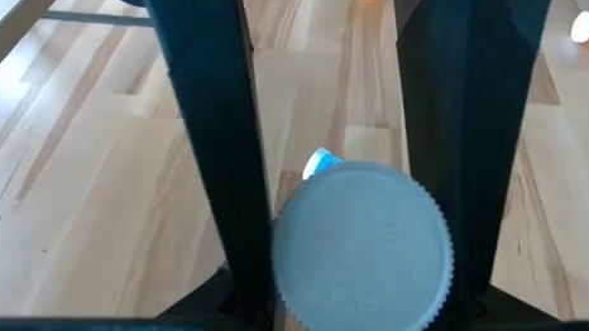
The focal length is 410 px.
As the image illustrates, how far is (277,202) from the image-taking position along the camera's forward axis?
0.936ft

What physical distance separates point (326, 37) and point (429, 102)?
1.150ft

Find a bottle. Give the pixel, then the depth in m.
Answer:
[362,255], 0.061 m

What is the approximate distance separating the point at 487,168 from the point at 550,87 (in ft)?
1.163

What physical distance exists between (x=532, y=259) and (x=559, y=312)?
3.4cm

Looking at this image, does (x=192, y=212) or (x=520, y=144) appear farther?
(x=520, y=144)

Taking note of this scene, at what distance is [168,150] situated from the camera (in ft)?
1.039

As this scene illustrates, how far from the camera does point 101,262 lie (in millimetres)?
261

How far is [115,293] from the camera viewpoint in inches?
9.77

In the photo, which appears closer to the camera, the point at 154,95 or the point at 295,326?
the point at 295,326

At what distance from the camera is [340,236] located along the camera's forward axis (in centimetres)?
6.2

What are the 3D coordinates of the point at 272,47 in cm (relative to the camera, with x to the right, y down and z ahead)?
(-2.1, -11.3, 39.1)

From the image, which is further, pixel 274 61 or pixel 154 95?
pixel 274 61

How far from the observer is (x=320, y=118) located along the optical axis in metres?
0.334

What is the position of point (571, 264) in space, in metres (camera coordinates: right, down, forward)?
(0.175, 0.063, 0.254)

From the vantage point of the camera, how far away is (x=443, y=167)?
2.61 inches

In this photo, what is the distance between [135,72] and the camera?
0.373 m
